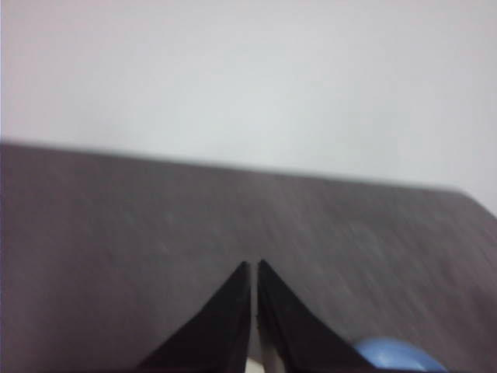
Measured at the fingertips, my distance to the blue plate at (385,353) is 17.6 inches.
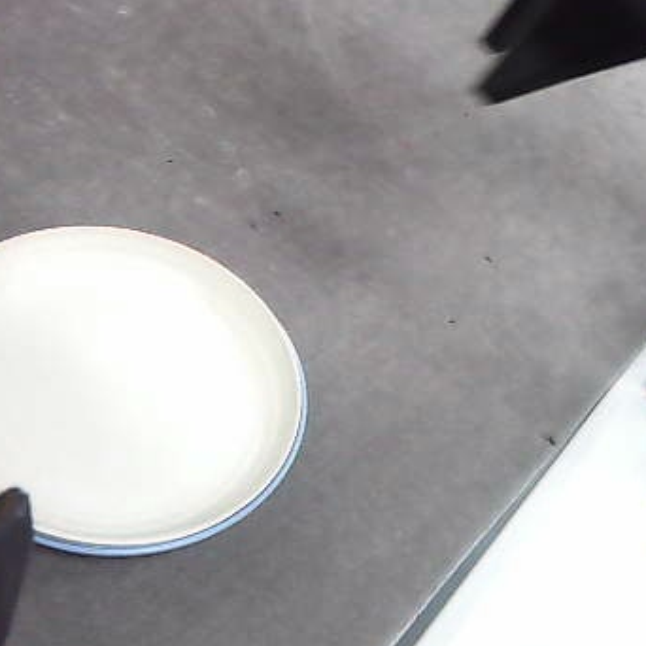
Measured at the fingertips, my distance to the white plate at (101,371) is 15.2 inches.
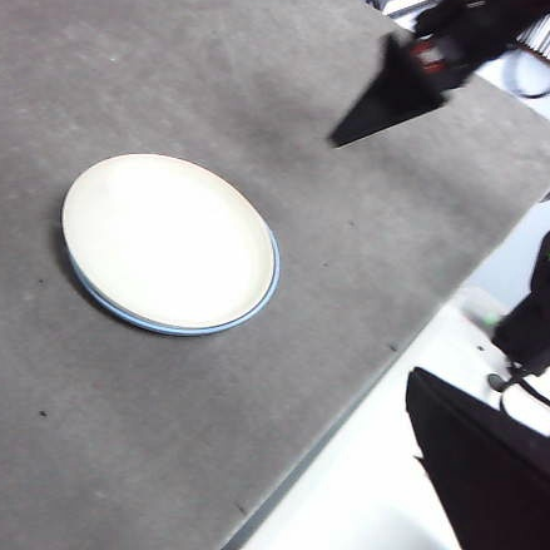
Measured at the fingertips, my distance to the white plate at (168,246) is 16.6 inches.
